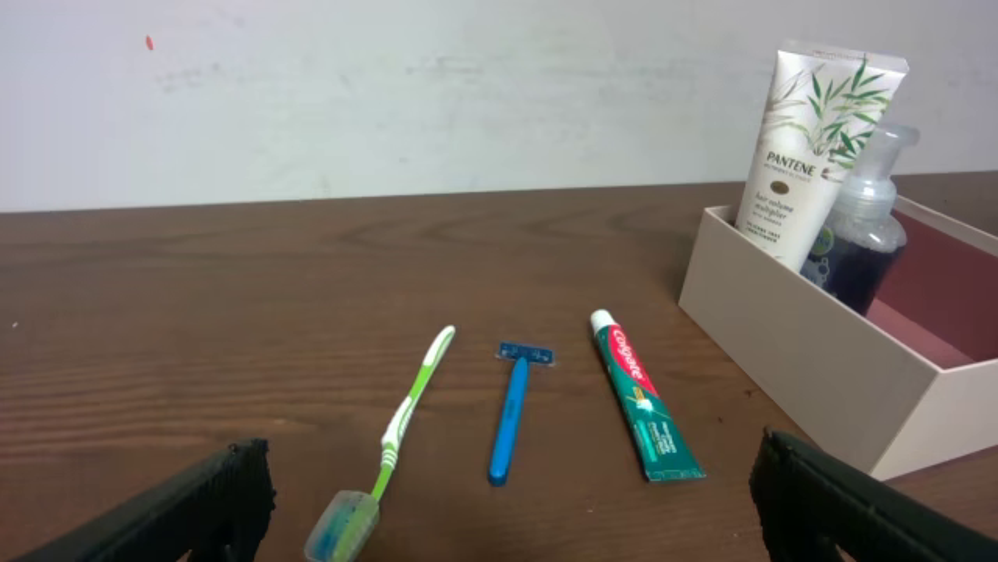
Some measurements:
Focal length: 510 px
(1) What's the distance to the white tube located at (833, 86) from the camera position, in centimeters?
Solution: 29.3 cm
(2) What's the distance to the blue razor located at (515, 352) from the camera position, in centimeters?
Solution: 36.6 cm
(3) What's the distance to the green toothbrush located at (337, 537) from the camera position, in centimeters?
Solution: 24.0 cm
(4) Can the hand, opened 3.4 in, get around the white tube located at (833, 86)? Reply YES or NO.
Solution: YES
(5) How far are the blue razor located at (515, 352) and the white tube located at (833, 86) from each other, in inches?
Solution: 10.1 in
